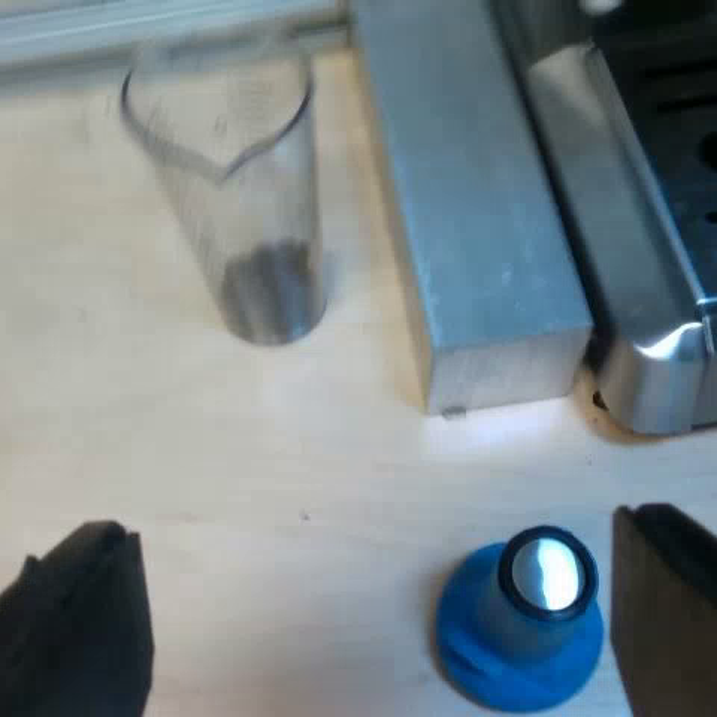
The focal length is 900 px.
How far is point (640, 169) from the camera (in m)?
0.293
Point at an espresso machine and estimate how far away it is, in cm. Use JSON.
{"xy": [704, 224], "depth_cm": 28.0}
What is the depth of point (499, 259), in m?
0.286
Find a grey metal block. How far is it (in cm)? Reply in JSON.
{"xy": [474, 224], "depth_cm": 29.3}
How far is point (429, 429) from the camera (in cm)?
31.4
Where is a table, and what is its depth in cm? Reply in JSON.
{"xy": [48, 420], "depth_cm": 32.0}
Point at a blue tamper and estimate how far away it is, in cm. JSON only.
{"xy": [520, 622], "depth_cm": 22.1}
